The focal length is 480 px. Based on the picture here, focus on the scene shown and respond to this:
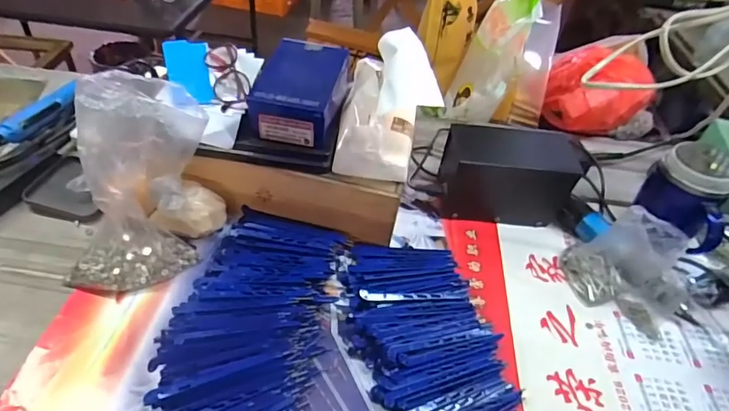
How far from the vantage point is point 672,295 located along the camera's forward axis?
57.0 cm

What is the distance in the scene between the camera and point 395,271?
0.57 meters

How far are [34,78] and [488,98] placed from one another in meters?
0.81

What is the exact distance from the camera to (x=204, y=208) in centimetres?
56.9

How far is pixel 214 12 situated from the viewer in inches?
96.02

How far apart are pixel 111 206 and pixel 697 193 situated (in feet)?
2.25

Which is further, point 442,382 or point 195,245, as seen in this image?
point 195,245

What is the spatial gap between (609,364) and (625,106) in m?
0.45

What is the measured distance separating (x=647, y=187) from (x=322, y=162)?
17.29 inches

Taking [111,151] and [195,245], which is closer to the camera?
[111,151]

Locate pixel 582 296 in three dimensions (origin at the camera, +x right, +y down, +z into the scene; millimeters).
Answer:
(264, 111, 600)

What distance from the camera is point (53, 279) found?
0.55 m

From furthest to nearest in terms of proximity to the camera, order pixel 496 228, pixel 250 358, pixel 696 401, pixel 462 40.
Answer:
pixel 462 40, pixel 496 228, pixel 696 401, pixel 250 358

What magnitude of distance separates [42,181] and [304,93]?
406 millimetres

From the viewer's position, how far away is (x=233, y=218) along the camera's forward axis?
2.087ft

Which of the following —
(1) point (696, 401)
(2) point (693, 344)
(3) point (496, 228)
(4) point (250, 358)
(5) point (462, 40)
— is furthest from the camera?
(5) point (462, 40)

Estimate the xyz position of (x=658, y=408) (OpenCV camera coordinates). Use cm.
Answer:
(29.9, 20.7, 50.9)

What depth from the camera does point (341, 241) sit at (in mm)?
603

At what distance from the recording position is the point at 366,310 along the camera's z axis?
1.707ft

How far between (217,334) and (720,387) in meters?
0.53

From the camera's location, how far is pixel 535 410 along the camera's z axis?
1.598 ft

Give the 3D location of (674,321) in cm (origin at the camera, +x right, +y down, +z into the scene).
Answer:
(35.9, 13.5, 57.8)

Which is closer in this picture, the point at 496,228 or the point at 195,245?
the point at 195,245
